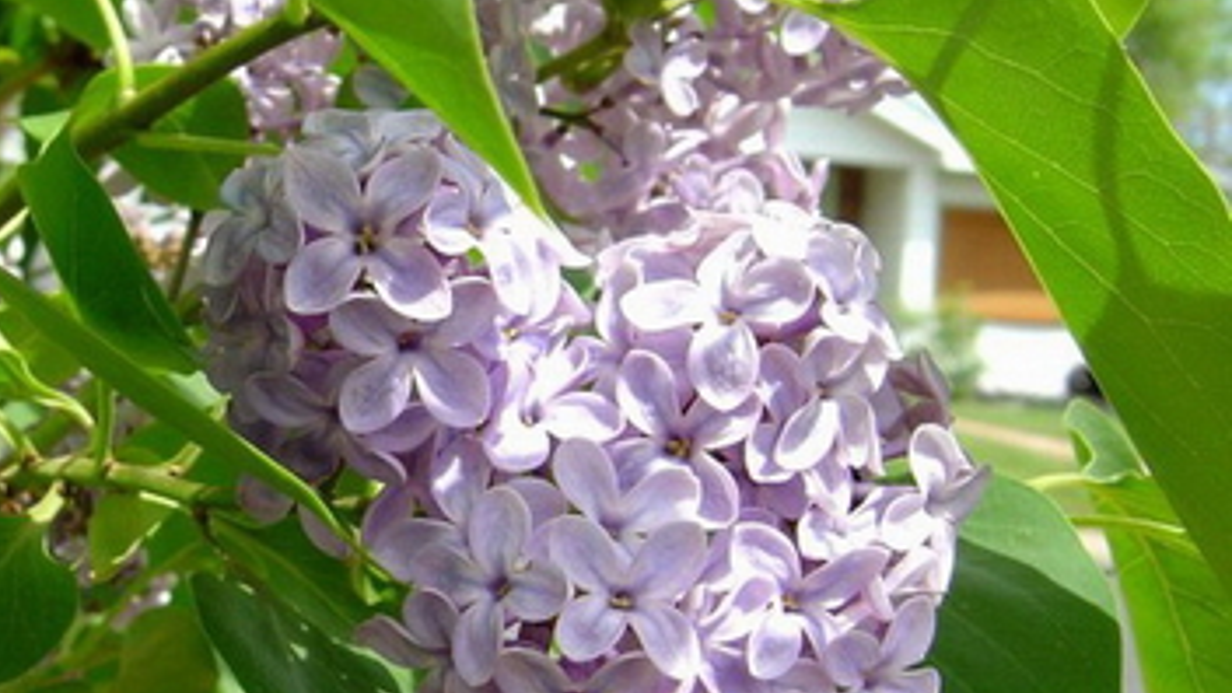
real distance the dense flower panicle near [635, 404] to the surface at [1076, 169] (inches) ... 2.2
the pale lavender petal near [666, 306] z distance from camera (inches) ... 15.1
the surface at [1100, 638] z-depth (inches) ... 16.8
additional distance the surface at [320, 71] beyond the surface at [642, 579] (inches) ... 4.8
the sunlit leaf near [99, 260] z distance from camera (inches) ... 15.3
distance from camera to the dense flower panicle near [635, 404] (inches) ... 14.7
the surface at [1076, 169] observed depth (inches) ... 14.8
